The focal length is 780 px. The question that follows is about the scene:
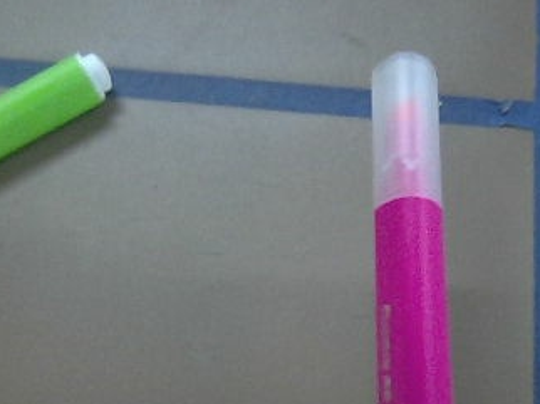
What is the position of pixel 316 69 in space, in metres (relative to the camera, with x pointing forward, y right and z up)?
(0.254, 0.015, 0.042)

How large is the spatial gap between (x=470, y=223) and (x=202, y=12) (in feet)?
0.37

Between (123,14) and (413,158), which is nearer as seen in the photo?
(413,158)

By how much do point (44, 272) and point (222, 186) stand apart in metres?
0.06

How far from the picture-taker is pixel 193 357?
0.22 metres

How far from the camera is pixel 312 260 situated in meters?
0.23

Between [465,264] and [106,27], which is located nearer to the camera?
[465,264]

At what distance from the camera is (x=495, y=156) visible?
0.777 ft

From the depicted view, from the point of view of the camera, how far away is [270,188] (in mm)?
238

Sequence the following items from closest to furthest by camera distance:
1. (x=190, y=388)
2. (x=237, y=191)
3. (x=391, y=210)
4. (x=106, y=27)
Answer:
(x=391, y=210) < (x=190, y=388) < (x=237, y=191) < (x=106, y=27)

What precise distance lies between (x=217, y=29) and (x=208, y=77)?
0.059 ft

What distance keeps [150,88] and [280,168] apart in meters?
0.05

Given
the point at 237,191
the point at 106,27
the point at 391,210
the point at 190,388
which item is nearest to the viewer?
the point at 391,210

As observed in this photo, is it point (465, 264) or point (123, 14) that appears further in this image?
point (123, 14)

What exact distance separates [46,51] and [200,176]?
6.7 centimetres

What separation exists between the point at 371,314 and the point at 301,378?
0.089ft

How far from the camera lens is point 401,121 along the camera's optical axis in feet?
0.56

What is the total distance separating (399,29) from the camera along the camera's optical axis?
25.7 cm

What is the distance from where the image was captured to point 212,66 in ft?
0.84

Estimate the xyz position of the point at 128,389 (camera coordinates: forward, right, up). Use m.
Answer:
(0.217, -0.039, -0.052)

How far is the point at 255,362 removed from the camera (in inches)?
8.55

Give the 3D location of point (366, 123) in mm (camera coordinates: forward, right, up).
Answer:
(245, 30, 25)

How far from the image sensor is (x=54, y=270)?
0.23 meters
